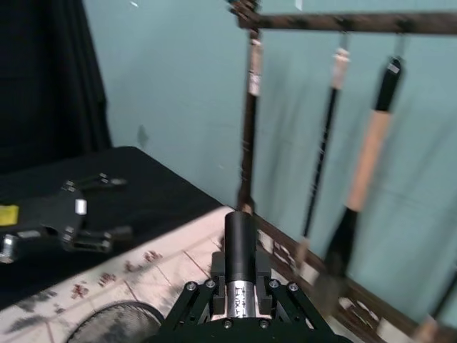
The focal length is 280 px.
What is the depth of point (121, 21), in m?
0.675
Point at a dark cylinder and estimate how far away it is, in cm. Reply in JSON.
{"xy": [240, 223], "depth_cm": 16.9}
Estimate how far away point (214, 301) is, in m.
0.143
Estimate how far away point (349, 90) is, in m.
0.337
